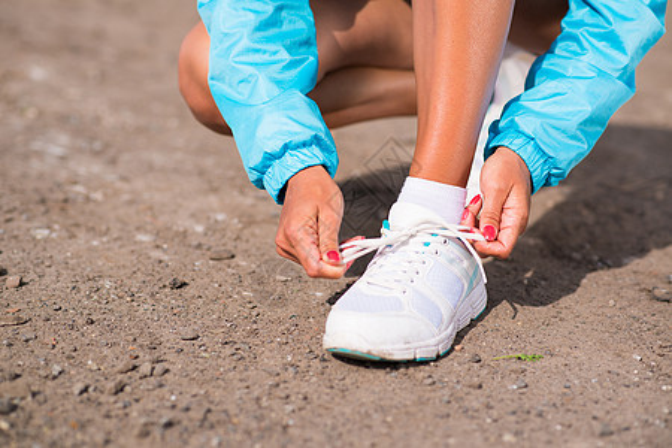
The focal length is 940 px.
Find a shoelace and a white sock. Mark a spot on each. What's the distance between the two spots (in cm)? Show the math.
Shoelace: pixel (408, 235), depth: about 92.7 cm
White sock: pixel (435, 197), depth: about 91.9 cm
Offset across the image: about 4.4 cm
Depth offset = 92.7 - 91.9 = 0.8 cm
Distance = sqrt(offset across the image^2 + depth offset^2) = sqrt(4.4^2 + 0.8^2) = 4.5 cm
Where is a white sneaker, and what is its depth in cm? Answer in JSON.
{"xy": [409, 290], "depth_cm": 89.2}
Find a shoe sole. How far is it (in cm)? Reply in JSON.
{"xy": [426, 347], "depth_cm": 87.9}
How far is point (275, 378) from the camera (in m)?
0.868
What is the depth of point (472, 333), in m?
0.945
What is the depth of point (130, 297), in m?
1.002
